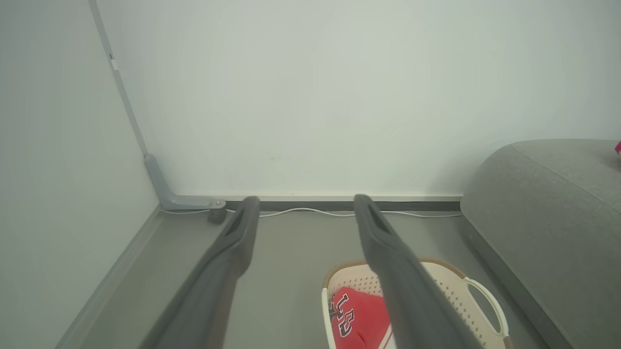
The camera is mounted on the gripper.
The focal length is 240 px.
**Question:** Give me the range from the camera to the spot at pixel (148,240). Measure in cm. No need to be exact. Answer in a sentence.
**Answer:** The distance between the lens and the spot at pixel (148,240) is 73 centimeters.

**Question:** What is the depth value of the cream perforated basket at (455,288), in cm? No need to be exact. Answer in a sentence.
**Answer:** Looking through the camera, the cream perforated basket at (455,288) is about 49 centimeters away.

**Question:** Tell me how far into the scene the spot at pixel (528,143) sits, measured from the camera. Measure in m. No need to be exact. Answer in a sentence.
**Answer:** The spot at pixel (528,143) is at a depth of 0.58 meters.

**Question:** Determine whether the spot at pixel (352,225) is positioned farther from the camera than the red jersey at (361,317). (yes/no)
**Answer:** yes

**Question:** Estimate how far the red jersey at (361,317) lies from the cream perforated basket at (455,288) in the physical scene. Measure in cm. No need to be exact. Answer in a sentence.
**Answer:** In the real scene, the cream perforated basket at (455,288) and the red jersey at (361,317) are separated by 21 centimeters, point to point.

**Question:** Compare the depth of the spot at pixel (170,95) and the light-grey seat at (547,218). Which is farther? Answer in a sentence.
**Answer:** Seen from the camera, of the spot at pixel (170,95) and the light-grey seat at (547,218) the further one is the spot at pixel (170,95).

